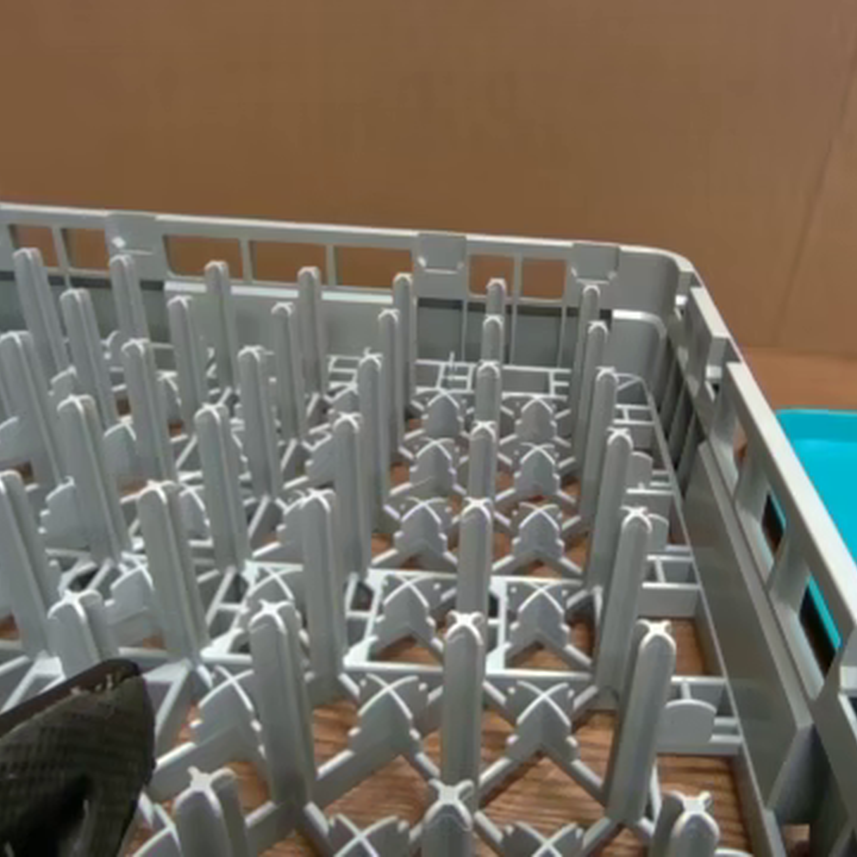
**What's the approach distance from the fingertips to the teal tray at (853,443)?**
Roughly 351 mm ahead of the tips.

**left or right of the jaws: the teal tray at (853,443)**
From what I can see, right.

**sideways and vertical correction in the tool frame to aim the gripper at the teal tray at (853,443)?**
Go 200 mm to the right and 144 mm down.

